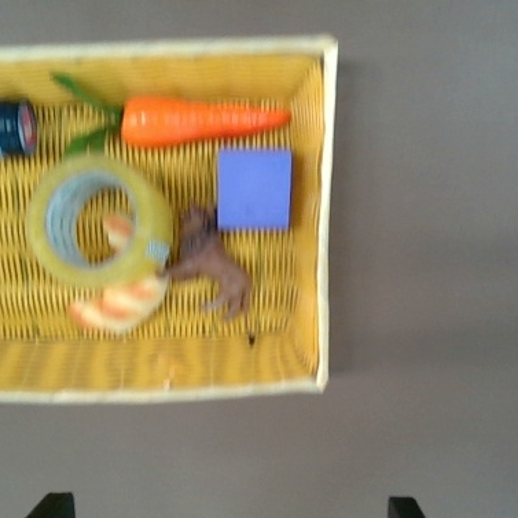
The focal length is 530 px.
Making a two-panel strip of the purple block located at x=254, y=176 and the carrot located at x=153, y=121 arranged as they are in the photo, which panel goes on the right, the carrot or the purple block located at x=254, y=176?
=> the purple block
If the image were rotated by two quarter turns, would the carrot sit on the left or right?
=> right
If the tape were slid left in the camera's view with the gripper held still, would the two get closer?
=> no
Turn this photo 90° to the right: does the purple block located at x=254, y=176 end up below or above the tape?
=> below
